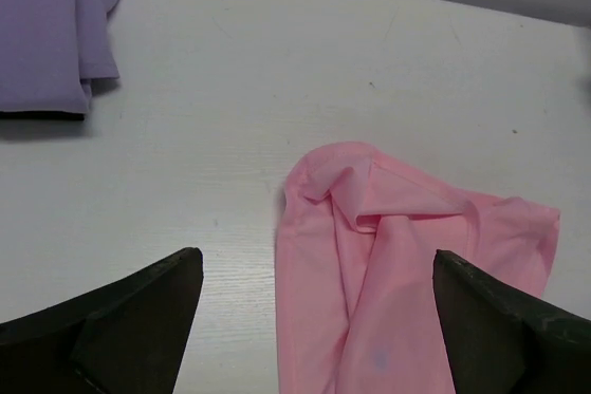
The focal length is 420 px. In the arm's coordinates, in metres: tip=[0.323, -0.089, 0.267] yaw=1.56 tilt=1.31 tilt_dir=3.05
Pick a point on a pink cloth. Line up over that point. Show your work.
Pink cloth: at (367, 393)
Where the gripper would land: (240, 339)
Offset right in the image ~ 0.114 m
Offset up in the image ~ -0.044 m
Image right, in the arm's axes = (cos(yaw), sin(yaw)) = (cos(1.56), sin(1.56)) = (0.011, 1.000)
Image up, in the arm's axes = (-sin(yaw), cos(yaw)) = (-1.000, 0.011)
Move = offset right * image right + offset up * image up = 0.114 * (0.011, 1.000) + (-0.044) * (-1.000, 0.011) = (0.045, 0.114) m
New position = tip + move = (0.323, -0.089) + (0.045, 0.114) = (0.368, 0.025) m
Distance to move = sqrt(0.045**2 + 0.114**2) = 0.123 m
Lined up already (within 0.02 m)? 0.123 >= 0.02, so no
